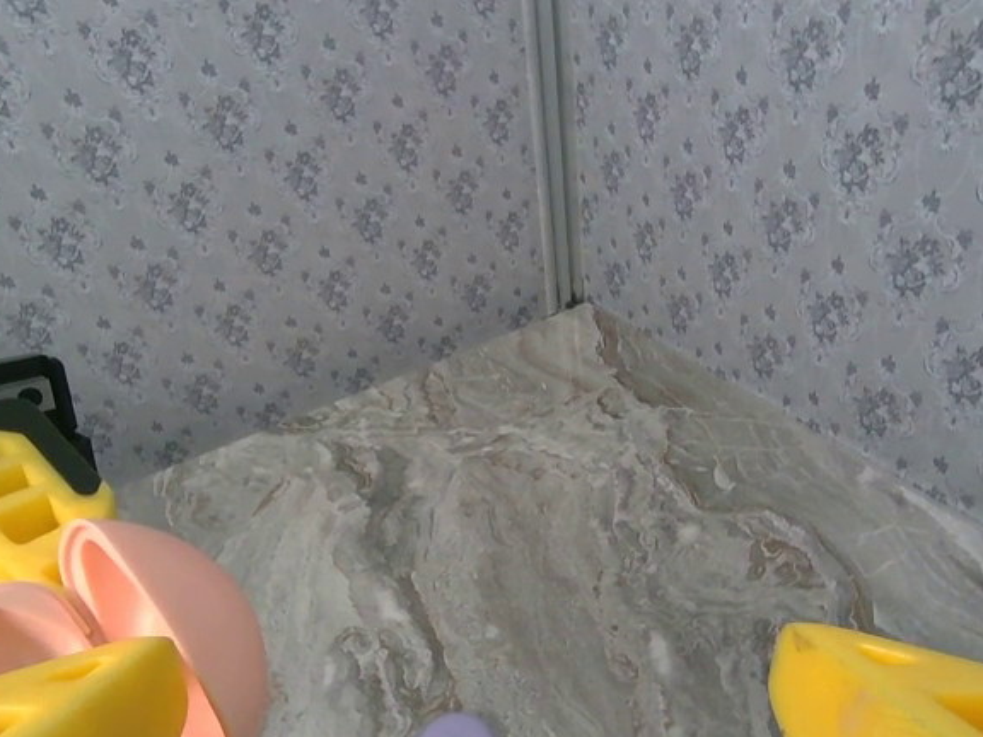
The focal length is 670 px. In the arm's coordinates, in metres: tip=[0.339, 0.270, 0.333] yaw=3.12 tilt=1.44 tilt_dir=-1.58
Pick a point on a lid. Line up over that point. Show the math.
Lid: at (144, 580)
Spot straight below the gripper: below the image
Offset right in the image ≈ -0.049 m
Offset up in the image ≈ 0.010 m
Image right, in the arm's axes = (cos(yaw), sin(yaw)) = (cos(3.12), sin(3.12)) = (-1.000, 0.022)
Image up, in the arm's axes = (-sin(yaw), cos(yaw)) = (-0.022, -1.000)
Move = offset right × image right + offset up × image up = -0.049 × (-1.000, 0.022) + 0.010 × (-0.022, -1.000) = (0.049, -0.011) m
New position = tip + move = (0.339, 0.270) + (0.049, -0.011) = (0.388, 0.259) m
Distance to move = √(0.049² + (-0.011)²) = 0.050 m
Already lined up (within 0.02 m)? 0.050 ≥ 0.02, so no
